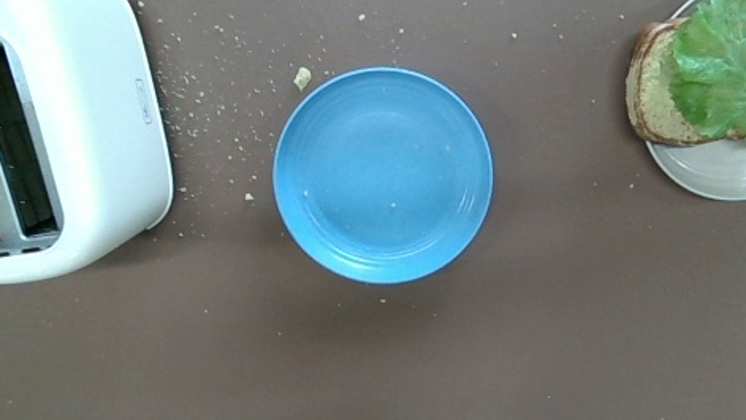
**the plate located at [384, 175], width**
roughly 19.7 cm

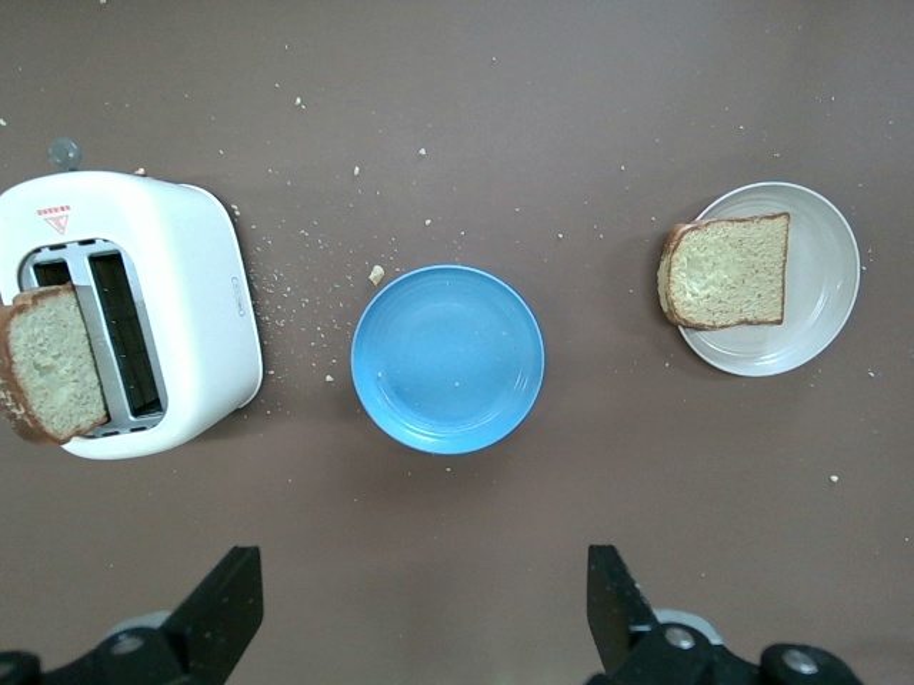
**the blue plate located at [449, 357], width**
roughly 19.8 cm

